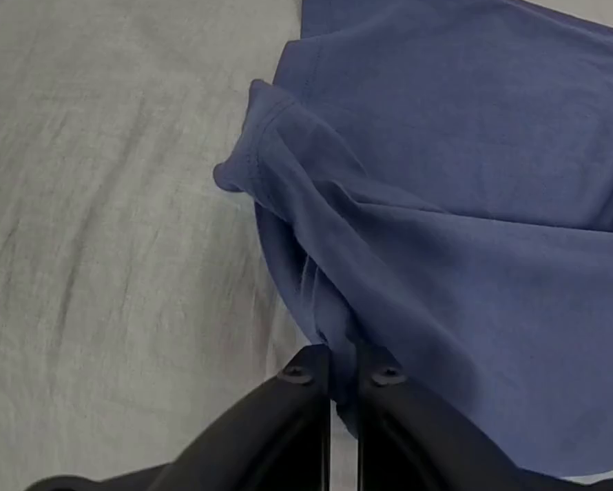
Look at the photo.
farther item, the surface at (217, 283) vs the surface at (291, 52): The surface at (291, 52).
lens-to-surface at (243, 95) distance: 198 millimeters.
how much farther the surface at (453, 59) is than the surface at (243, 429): 127 millimeters.
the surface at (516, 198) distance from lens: 175 millimeters.
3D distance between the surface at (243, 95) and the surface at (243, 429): 171 millimeters.
